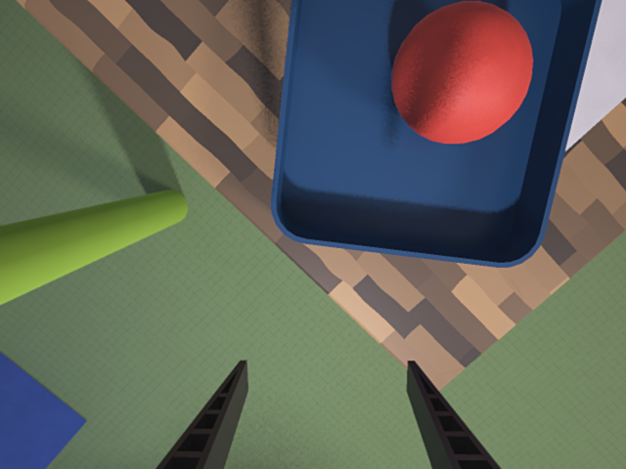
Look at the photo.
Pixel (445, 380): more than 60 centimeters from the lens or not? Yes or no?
No.
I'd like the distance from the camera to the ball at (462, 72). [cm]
Approximately 16.9 centimeters.
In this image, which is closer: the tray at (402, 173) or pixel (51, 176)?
The tray at (402, 173).
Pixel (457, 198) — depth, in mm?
Approximately 244 millimeters.
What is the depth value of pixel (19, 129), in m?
Approximately 1.001 meters.
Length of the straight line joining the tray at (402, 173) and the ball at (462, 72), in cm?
Approximately 8.0 centimeters.
